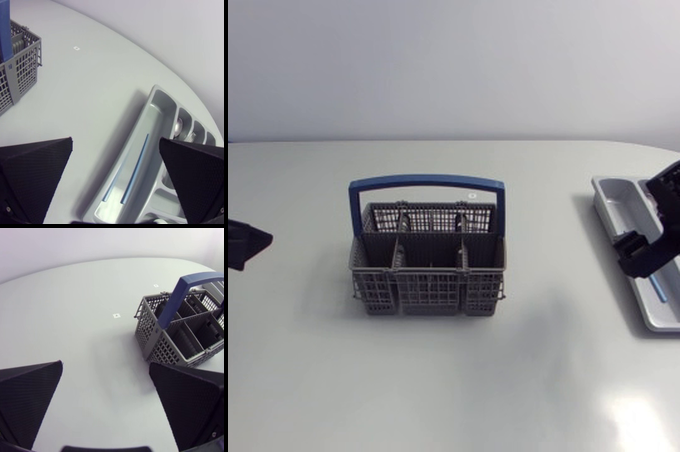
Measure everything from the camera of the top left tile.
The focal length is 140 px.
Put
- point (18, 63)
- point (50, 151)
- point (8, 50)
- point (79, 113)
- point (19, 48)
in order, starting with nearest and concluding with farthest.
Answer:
point (50, 151)
point (8, 50)
point (18, 63)
point (19, 48)
point (79, 113)

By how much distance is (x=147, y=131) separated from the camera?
34.4 cm

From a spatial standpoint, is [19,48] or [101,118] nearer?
[19,48]

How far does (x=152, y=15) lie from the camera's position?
0.463 metres

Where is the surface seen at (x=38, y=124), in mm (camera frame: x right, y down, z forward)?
(-142, 26, 246)

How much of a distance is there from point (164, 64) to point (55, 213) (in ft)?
2.183

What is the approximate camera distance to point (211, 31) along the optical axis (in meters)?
0.389

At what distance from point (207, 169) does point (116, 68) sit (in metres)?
0.413

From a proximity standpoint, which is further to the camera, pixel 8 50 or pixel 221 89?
pixel 221 89

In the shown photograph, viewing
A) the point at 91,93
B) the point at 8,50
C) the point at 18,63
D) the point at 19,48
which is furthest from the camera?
the point at 91,93

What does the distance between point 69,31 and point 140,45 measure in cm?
32.0

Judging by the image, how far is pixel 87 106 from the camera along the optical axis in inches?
12.33

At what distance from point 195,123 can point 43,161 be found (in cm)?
41.2

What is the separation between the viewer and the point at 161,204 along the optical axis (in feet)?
0.793

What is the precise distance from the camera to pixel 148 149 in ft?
1.037

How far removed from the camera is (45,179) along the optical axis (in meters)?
0.065

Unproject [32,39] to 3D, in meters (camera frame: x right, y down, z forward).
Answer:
(-0.142, -0.126, 0.198)

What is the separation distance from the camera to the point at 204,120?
1.638 ft

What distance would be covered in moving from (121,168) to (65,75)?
9.86 inches

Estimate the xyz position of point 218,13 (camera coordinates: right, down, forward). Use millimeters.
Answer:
(402, -371, 321)

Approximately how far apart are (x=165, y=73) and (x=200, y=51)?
186mm

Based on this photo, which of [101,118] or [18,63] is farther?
[101,118]

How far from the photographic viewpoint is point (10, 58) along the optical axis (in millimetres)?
153
